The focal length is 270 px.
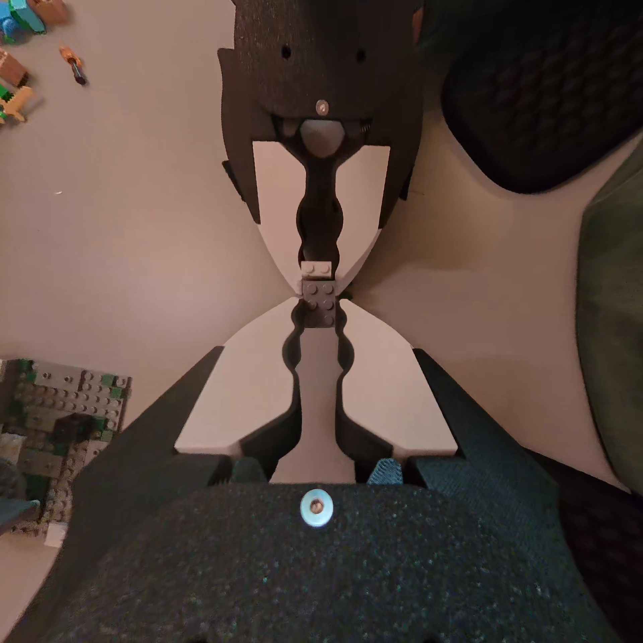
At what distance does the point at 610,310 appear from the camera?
18.8 cm

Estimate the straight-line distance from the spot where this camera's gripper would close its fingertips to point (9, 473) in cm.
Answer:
25.9

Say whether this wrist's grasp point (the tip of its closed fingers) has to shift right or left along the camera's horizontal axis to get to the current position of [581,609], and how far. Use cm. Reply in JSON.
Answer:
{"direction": "right", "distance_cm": 4.1}

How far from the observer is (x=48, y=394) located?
0.20m

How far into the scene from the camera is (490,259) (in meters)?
0.21

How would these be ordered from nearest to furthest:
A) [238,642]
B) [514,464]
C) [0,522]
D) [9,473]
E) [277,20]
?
1. [238,642]
2. [514,464]
3. [277,20]
4. [0,522]
5. [9,473]

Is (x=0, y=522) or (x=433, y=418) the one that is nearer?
(x=433, y=418)

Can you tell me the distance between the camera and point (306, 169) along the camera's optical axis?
13.8 cm

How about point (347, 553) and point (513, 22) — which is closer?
point (347, 553)

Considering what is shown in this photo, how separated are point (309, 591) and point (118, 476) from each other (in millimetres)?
44

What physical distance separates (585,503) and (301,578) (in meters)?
0.25

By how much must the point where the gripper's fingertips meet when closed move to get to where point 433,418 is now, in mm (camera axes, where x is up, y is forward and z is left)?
(-34, -73, -30)

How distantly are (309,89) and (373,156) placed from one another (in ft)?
0.13

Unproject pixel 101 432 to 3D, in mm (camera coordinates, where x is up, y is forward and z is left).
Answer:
(-82, 201, 164)

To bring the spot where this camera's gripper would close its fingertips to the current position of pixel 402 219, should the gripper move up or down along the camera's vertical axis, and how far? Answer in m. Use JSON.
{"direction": "up", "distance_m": 0.071}

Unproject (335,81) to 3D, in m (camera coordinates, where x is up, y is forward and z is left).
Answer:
(0.102, 0.115, -0.006)

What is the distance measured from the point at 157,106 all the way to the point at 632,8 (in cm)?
35.9

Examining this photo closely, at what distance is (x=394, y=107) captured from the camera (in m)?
0.12

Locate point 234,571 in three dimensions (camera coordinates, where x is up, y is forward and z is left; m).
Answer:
(-0.038, 0.041, 0.013)

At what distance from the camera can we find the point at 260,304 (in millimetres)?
210

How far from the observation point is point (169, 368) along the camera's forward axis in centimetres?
20.8

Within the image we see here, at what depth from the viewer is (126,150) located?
21.2 centimetres

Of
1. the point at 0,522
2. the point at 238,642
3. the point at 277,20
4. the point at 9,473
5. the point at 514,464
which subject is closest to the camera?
the point at 238,642

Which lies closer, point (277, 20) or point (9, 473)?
point (277, 20)

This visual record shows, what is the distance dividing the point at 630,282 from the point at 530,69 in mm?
166

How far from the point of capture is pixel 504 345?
0.21m

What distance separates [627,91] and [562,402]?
23.0cm
